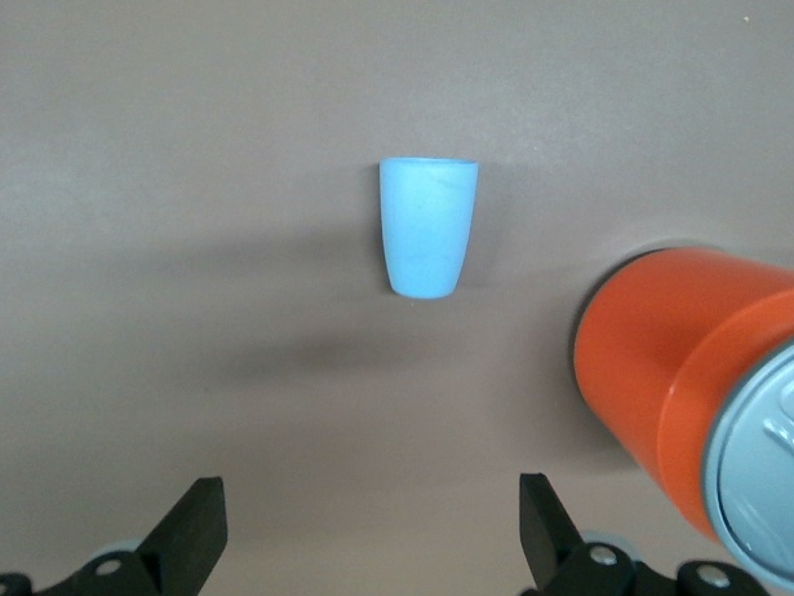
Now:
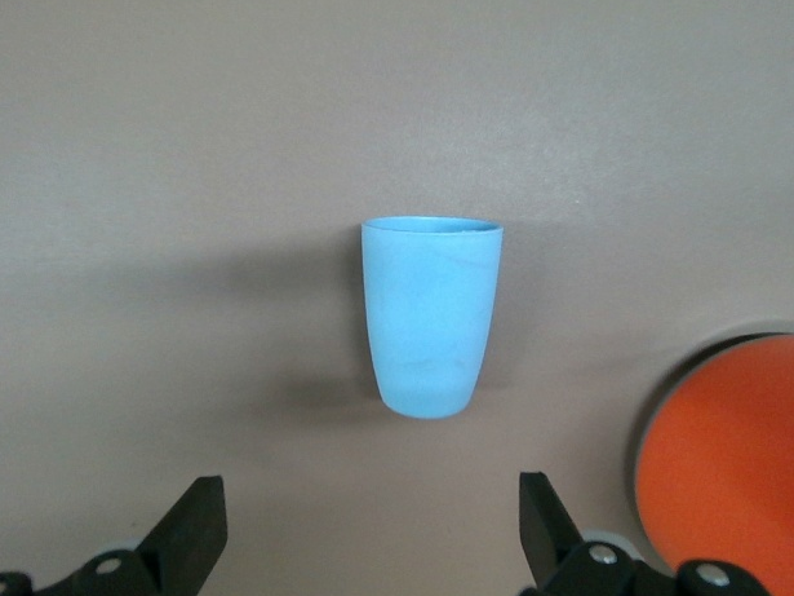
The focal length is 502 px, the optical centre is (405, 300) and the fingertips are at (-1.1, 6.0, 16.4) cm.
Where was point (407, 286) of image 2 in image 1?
[410, 201]
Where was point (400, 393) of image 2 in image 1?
[404, 279]
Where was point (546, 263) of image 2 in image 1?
[512, 194]
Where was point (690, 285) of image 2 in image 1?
[616, 211]
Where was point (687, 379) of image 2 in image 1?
[612, 280]
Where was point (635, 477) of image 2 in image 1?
[575, 352]
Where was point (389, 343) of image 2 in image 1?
[397, 243]
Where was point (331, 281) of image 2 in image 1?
[356, 206]
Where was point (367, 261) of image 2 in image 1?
[383, 185]
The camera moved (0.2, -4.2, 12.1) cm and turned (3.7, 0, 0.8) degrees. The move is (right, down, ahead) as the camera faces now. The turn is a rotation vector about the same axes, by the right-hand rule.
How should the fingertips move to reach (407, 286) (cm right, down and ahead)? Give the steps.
Same point in image 1: (410, 201)
Lens distortion: small
With the camera's turn undone = (410, 201) rotated by (-3.7, 0, -0.8) degrees = (409, 234)
Shift in y = 234 − 286 = -52 px
Pixels from centre = 234 − 300 = -66 px
Depth = (focal length × move down − pixels from centre × move ahead) / shift = (502 × (-4.2) − (-66) × 12.1) / (-52) = (-2108.4 − (-798.6)) / (-52) = -1309.8 / (-52) = 25.2 cm
Right of the camera = (x − centre x) × depth / focal length = (407 − 405) × 25.2 / 502 = 0.1 cm
Down from the camera = (y − centre y) × depth / focal length = (286 − 300) × 25.2 / 502 = -0.7 cm
Offset = (right, down, depth) − fingertips = (0.1, -0.7, 25.2) − (-1.1, 6.0, 16.4) = (1.2, -6.7, 8.8) cm
Is that point where the fingertips would close? no
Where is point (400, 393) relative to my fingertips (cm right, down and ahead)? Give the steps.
Same point in image 1: (404, 279)
Lens distortion: small
With the camera's turn undone = (404, 279) rotated by (-3.7, 0, -0.8) degrees = (404, 311)
Shift in y = 311 − 393 = -82 px
Pixels from centre = 311 − 300 = 11 px
Depth = (focal length × move down − pixels from centre × move ahead) / shift = (502 × (-4.2) − 11 × 12.1) / (-82) = (-2108.4 − 133.1) / (-82) = -2241.5 / (-82) = 27.3 cm
Right of the camera = (x − centre x) × depth / focal length = (400 − 405) × 27.3 / 502 = -0.3 cm
Down from the camera = (y − centre y) × depth / focal length = (393 − 300) × 27.3 / 502 = 5.1 cm
Offset = (right, down, depth) − fingertips = (-0.3, 5.1, 27.3) − (-1.1, 6.0, 16.4) = (0.8, -0.9, 10.9) cm
Is that point where the fingertips would close? no
